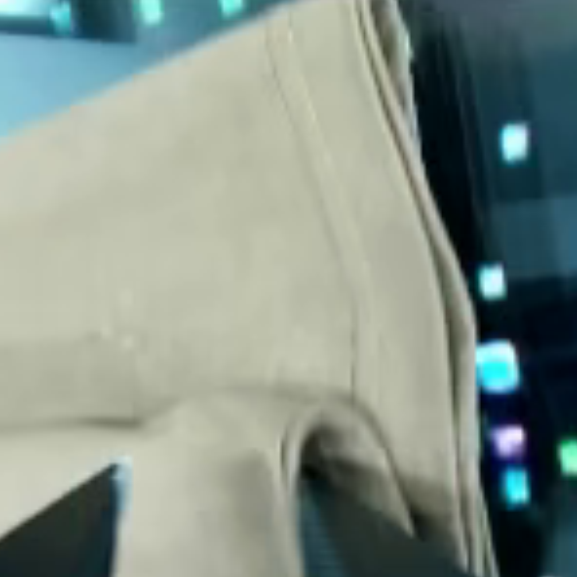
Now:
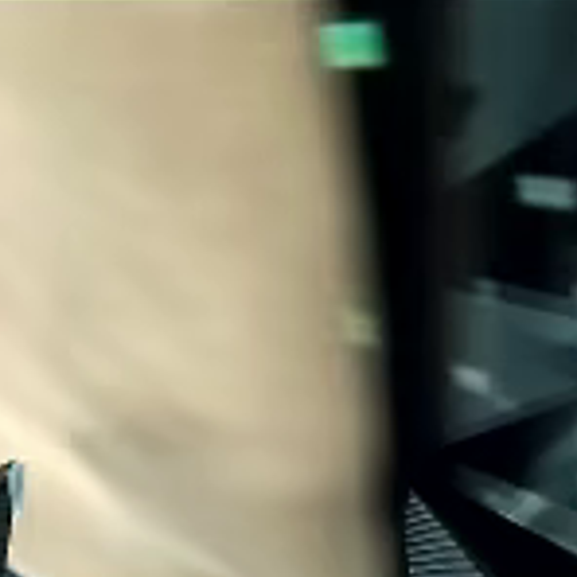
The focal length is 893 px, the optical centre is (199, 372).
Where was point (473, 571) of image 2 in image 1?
on the gripper
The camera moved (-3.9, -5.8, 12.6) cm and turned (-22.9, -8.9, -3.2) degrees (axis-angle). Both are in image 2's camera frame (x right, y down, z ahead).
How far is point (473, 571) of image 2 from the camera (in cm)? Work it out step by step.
In image 1: it moves with the camera, so can't triangulate
Estimated depth: about 15.5 cm
